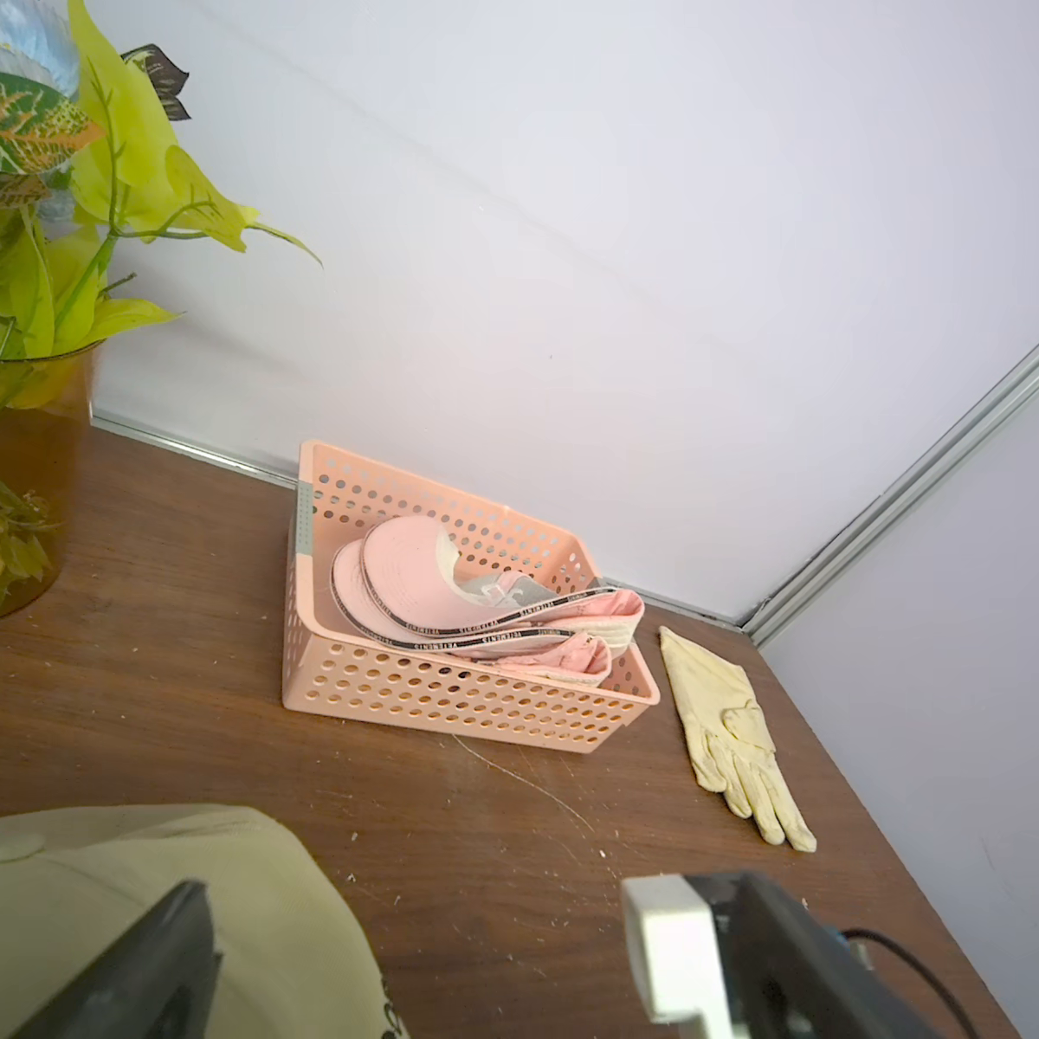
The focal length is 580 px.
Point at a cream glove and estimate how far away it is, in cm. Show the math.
Position in the image: (731, 748)
Edge pixels: (684, 638), (770, 842)
Span in the image = sqrt((770 - 684)**2 + (842 - 638)**2) = 221 px
Actual span ~ 24.2 cm
Depth = focal length * actual span / span in the image = 580 * 24.2 / 221 = 63.5 cm
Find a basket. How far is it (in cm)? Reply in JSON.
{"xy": [355, 680], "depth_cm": 37.6}
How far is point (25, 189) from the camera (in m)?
0.234
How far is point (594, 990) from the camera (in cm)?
36.1
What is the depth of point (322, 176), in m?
0.438
